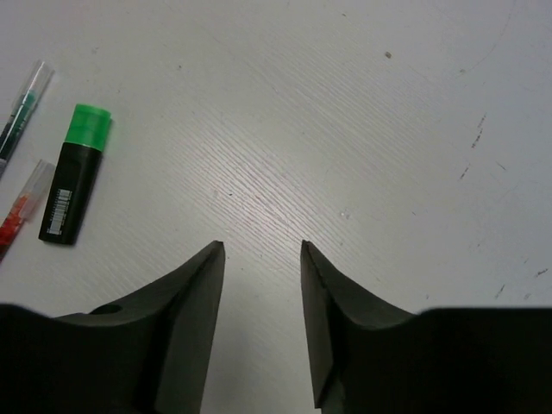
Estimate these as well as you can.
What depth would a depth sensor at the camera report for the green highlighter @ [73, 178]? A rough figure will do.
Answer: 244 millimeters.
how far away is the point at [462, 303] from the camera in this shot
A rough figure will do.
Answer: The point at [462, 303] sits about 276 millimeters away.
Along the viewing direction, how far away is the point at [114, 264]? A rough figure will do.
Answer: The point at [114, 264] sits about 249 millimeters away.
What distance is the point at [116, 13] from the camera at? A rough figure will do.
Answer: It's roughly 285 millimeters from the lens.
Camera-to-point at [410, 159] range? A rough figure will do.
Answer: Somewhere near 293 millimeters.
what depth is the point at [226, 106] at
A rough figure will do.
Answer: Looks like 282 millimeters.
What's the depth to the point at [536, 121]? A rough figure will do.
Answer: The depth is 317 millimeters.
